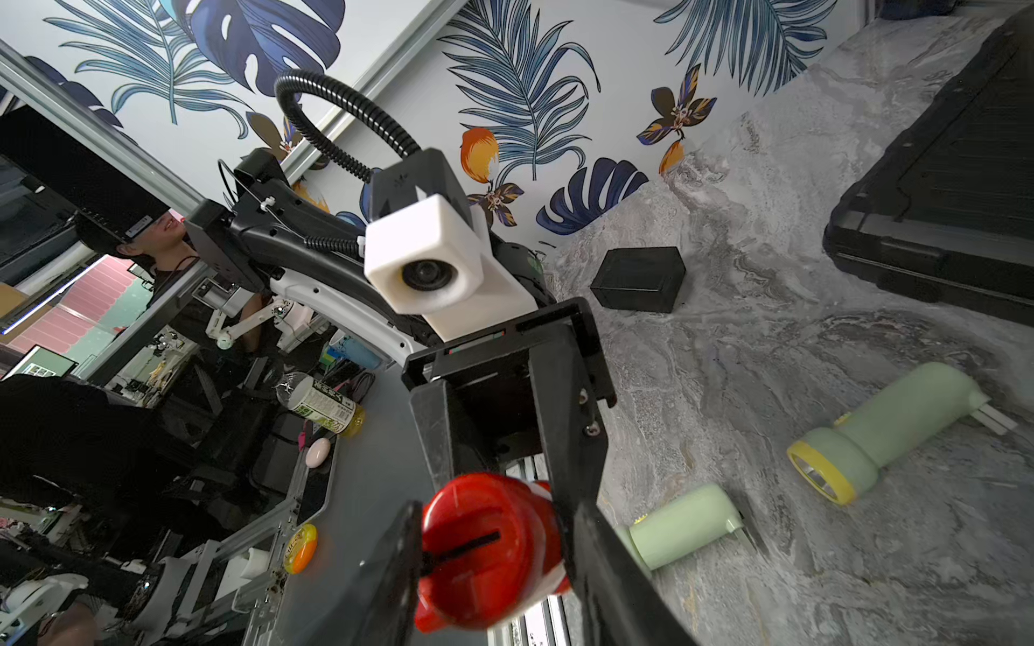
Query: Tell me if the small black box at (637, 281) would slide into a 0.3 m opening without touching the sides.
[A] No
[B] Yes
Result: B
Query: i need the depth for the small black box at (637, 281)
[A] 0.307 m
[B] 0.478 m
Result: B
